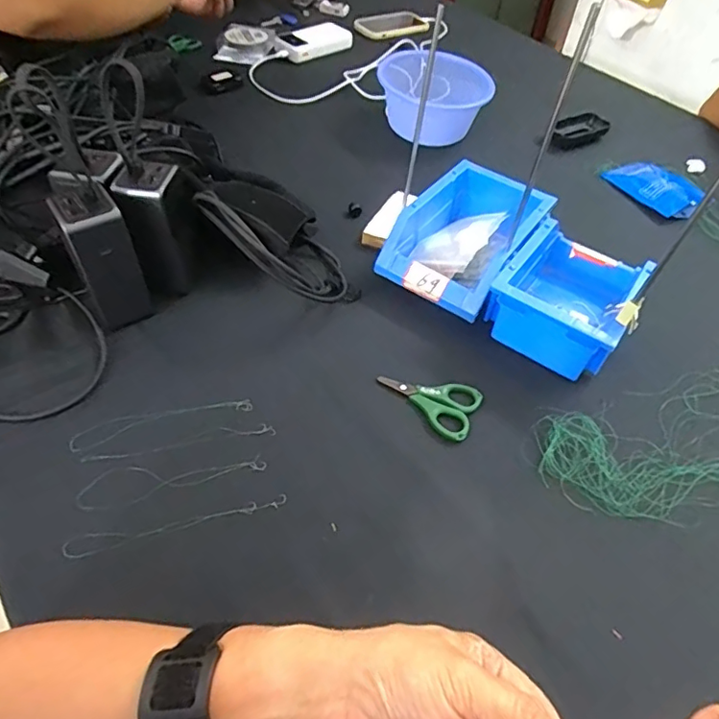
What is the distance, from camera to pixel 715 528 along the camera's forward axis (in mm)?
436

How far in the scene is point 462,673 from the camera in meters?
0.24

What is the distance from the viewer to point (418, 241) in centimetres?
60.5

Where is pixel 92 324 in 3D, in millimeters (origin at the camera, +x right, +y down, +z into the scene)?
(-262, -35, 538)

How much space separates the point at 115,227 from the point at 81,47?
36.1 cm

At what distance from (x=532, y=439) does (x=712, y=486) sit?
16.1 centimetres

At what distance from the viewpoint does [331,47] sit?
965 millimetres

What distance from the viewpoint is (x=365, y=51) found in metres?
1.01

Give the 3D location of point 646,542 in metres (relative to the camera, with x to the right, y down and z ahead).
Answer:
(0.234, 0.149, 0.432)

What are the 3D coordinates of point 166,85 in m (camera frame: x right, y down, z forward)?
(-0.233, -0.332, 0.645)

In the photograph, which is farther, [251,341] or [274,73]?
[274,73]

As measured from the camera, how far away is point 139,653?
29.3cm

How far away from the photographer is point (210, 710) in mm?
266

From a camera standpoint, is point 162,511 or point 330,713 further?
point 162,511

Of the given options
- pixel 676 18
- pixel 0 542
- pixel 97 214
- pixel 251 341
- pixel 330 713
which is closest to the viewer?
pixel 330 713

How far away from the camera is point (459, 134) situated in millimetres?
788

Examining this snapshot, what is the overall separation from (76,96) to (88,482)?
0.43 m

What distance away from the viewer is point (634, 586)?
42.1 cm

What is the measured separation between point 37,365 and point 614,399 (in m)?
0.55

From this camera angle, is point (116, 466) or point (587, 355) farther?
point (587, 355)

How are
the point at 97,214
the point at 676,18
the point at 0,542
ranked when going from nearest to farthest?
1. the point at 0,542
2. the point at 97,214
3. the point at 676,18

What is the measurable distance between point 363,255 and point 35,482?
0.40 metres

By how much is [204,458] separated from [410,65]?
0.70m
